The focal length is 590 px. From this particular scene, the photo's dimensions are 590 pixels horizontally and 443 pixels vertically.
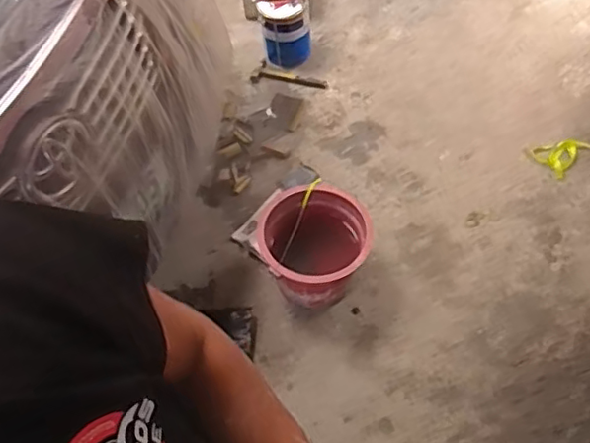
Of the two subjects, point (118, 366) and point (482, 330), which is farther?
point (482, 330)

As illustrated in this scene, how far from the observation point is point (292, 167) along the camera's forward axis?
1.76 m

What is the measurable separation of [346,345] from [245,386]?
3.455 feet

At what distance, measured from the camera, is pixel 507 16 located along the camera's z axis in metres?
2.10

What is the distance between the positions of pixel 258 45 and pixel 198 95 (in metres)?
0.81

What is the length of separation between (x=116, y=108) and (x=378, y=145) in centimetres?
90.6

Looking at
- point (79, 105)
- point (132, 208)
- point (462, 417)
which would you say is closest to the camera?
point (79, 105)

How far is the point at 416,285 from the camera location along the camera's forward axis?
1543 mm

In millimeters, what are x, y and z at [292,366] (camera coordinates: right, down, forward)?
(-6, 357, 1444)

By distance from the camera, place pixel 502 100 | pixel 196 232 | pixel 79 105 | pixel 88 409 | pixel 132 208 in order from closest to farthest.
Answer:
pixel 88 409, pixel 79 105, pixel 132 208, pixel 196 232, pixel 502 100

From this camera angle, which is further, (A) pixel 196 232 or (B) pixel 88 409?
(A) pixel 196 232

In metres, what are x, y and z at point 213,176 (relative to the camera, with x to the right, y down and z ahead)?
(-0.228, -0.127, 1.708)

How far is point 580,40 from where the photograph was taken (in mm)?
1985

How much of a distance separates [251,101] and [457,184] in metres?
0.69

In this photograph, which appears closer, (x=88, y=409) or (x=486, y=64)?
(x=88, y=409)

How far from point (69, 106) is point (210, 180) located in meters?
0.70

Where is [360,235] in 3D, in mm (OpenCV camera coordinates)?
(160, 35, 1427)

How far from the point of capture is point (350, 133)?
5.994 feet

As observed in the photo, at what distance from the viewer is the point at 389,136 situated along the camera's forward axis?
5.963ft

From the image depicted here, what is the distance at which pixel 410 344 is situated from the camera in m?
1.46

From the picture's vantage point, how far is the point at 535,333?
4.765ft

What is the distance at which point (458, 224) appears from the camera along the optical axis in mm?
1641

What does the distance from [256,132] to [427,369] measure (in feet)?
2.83
